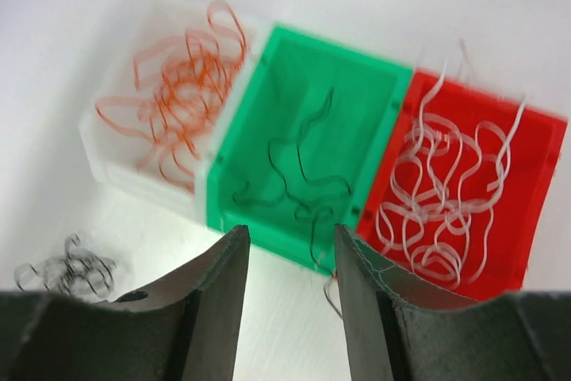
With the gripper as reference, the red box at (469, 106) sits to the right.
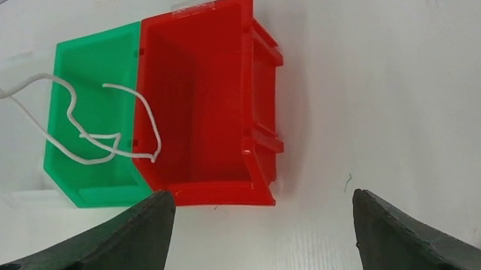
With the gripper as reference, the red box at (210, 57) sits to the left.
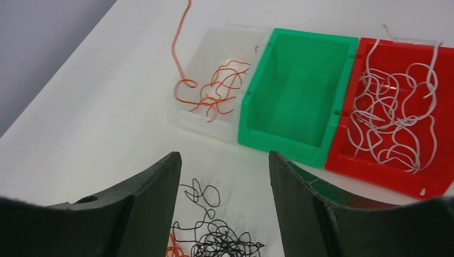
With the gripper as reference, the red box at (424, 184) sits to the right.
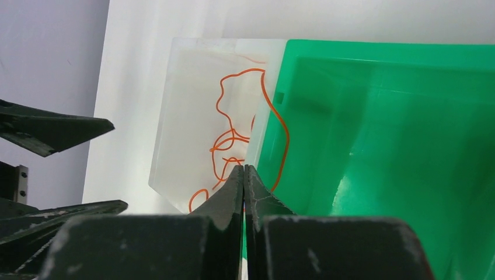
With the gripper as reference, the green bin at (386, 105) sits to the right.
